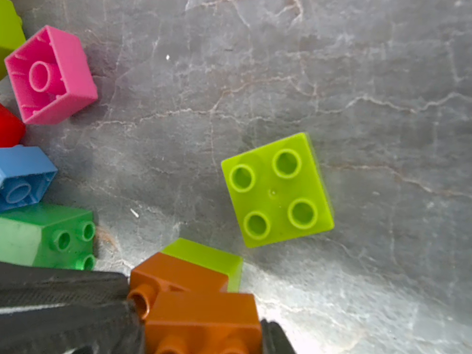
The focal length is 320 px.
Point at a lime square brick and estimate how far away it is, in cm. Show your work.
Location: (278, 191)
Opposite edges: (234, 207), (321, 179)
Size in pixels = √((321 - 234)² + (207 - 179)²) = 91 px
Actual size ≈ 3.2 cm
Depth = focal length · actual size / size in pixels = 320 · 3.2 / 91 = 11.3 cm
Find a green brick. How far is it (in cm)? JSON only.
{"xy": [39, 236], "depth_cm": 14.2}
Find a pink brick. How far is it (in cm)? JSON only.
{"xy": [49, 76], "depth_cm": 14.7}
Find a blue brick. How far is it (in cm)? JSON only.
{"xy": [6, 191], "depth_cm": 16.1}
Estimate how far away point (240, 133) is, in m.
0.135
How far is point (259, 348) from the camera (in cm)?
8.3
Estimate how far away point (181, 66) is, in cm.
14.4
